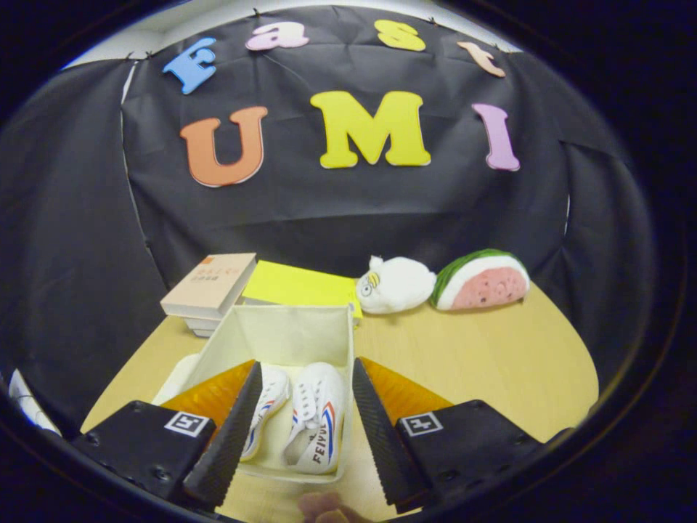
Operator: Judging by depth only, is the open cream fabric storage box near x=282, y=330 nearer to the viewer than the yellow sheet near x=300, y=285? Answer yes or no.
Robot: yes
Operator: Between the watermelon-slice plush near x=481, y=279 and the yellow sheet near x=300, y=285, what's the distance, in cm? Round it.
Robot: The segment joining the watermelon-slice plush near x=481, y=279 and the yellow sheet near x=300, y=285 has a length of 44 cm.
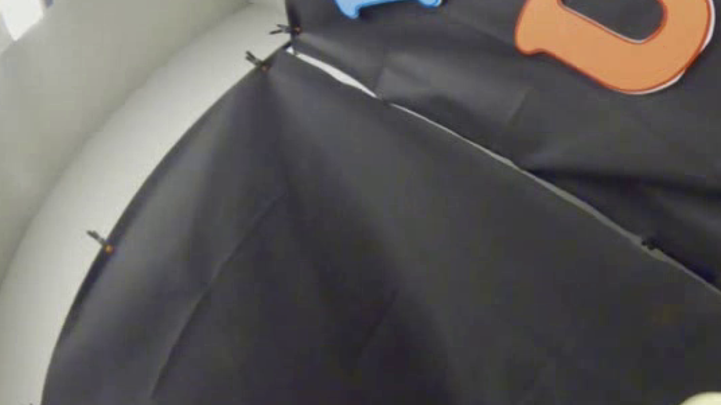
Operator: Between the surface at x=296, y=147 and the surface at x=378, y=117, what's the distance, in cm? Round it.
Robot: The segment joining the surface at x=296, y=147 and the surface at x=378, y=117 has a length of 20 cm.
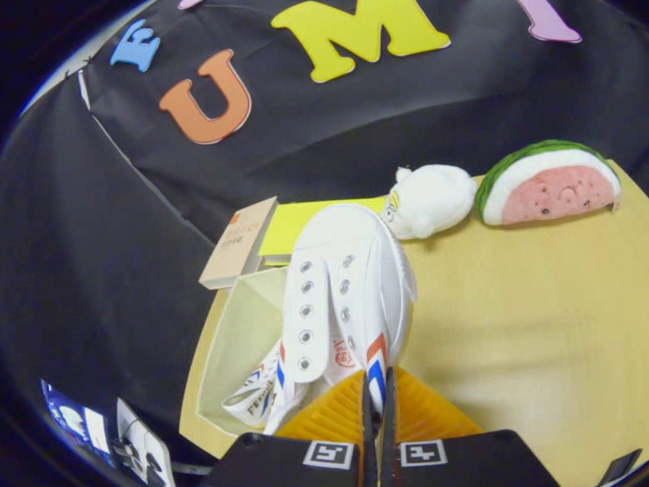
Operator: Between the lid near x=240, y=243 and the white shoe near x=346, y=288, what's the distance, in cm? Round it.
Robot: The segment joining the lid near x=240, y=243 and the white shoe near x=346, y=288 has a length of 50 cm.
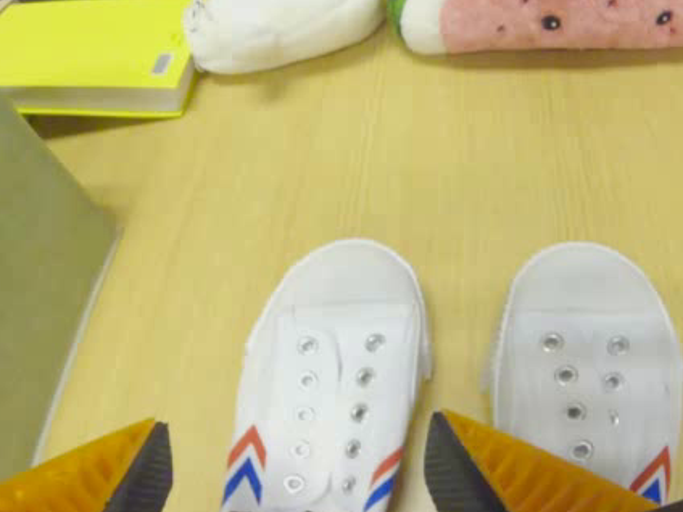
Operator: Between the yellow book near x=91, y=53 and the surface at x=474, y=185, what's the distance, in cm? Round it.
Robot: The segment joining the yellow book near x=91, y=53 and the surface at x=474, y=185 has a length of 37 cm.
